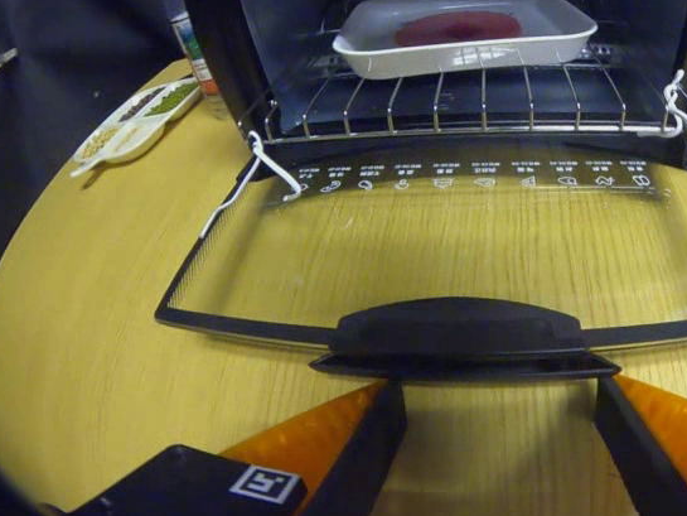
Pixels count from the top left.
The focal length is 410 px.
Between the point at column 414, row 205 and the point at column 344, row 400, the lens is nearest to the point at column 344, row 400.
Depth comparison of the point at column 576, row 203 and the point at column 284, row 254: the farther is the point at column 284, row 254.
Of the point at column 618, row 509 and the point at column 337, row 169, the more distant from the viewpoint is the point at column 337, row 169.
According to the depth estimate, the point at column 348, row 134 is 239 mm from the camera.
